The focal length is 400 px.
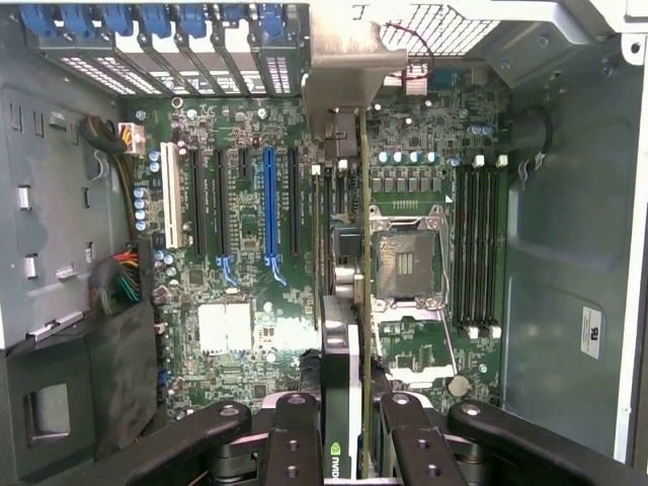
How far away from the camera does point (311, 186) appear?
33.9 cm

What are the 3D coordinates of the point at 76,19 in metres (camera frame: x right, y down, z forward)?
(-0.129, -0.119, 0.205)

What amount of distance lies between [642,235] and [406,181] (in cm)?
17.4

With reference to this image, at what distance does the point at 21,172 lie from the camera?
0.703 ft

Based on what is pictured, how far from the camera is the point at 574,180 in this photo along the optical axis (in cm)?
25.8

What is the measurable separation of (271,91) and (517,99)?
0.200 metres

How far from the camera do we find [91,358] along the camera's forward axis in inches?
9.18

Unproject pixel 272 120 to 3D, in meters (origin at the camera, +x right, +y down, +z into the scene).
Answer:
(-0.042, -0.106, 0.333)

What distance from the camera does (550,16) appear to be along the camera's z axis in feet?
0.665

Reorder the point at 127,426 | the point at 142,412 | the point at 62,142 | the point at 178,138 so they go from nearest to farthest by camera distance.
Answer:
the point at 62,142, the point at 127,426, the point at 142,412, the point at 178,138

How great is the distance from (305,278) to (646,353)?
235mm

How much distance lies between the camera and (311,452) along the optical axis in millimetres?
80

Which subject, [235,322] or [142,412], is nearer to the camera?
[142,412]

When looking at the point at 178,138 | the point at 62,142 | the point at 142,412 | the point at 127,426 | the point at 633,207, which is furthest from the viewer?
the point at 178,138

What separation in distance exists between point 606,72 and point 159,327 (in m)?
0.365

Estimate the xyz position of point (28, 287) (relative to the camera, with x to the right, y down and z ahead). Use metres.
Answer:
(-0.163, 0.022, 0.218)

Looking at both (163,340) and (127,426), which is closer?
(127,426)

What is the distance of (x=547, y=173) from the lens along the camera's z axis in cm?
29.4

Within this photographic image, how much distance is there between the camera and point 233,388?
1.172ft

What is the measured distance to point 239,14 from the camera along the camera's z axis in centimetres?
21.5

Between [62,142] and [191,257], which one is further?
[191,257]

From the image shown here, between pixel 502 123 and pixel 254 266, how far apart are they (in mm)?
246

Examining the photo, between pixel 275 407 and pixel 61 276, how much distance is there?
21.1 centimetres
